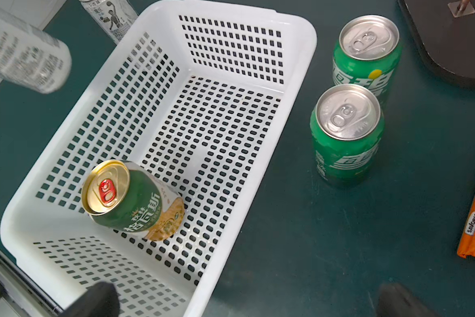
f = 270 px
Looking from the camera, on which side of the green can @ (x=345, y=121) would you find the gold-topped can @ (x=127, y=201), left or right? left
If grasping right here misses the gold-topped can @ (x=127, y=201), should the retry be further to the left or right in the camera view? left
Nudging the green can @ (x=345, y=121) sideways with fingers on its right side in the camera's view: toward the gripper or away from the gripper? toward the gripper
